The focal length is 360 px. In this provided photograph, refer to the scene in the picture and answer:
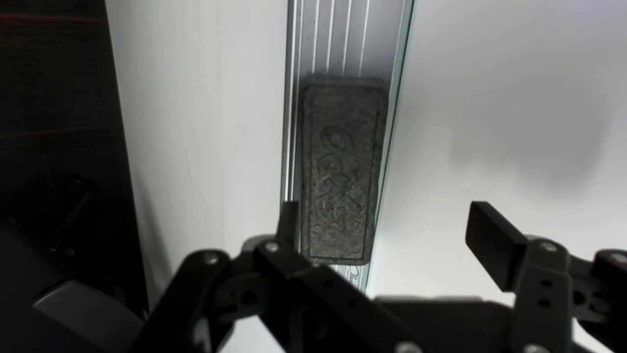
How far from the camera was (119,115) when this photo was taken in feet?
3.66

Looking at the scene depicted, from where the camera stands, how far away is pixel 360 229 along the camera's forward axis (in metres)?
0.23

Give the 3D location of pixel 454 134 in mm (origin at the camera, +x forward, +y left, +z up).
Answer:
(209, -81, 26)

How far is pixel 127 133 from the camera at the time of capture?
43.36 inches

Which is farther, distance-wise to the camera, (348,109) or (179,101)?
(179,101)

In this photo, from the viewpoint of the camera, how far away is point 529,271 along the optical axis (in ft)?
0.32

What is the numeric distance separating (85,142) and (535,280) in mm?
1255

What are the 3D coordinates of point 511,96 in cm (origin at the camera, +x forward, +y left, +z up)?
(18.1, -9.8, 4.1)

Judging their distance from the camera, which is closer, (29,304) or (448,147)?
(448,147)

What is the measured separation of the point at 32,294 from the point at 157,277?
0.41 metres

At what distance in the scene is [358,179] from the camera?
22.1 centimetres

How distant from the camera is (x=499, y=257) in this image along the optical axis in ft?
0.44

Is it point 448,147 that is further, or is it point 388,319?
point 448,147

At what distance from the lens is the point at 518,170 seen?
18.6 cm

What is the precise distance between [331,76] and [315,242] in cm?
10.7

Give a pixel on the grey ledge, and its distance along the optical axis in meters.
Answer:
(338, 39), 0.213 meters

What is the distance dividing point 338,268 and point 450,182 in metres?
0.11

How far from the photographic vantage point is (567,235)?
174 mm
